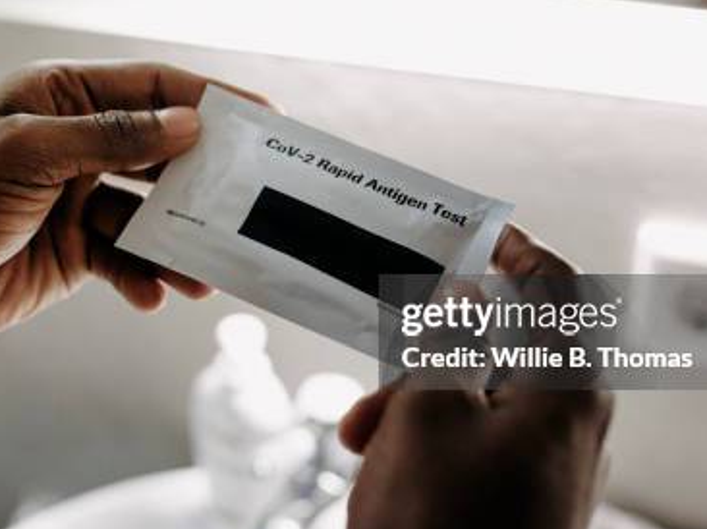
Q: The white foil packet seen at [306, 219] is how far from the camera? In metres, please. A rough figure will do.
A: About 0.63 metres.
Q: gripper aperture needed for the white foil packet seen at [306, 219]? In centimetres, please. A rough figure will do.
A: About 8 centimetres.
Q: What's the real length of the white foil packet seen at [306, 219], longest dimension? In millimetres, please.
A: About 152 millimetres.
